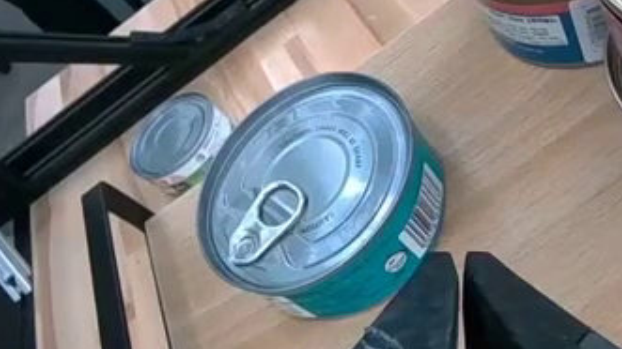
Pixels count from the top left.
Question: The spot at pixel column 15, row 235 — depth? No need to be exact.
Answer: 0.64 metres

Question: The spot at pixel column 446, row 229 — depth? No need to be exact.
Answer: 0.21 metres

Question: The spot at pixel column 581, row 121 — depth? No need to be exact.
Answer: 0.20 metres

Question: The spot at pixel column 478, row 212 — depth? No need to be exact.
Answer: 0.21 metres

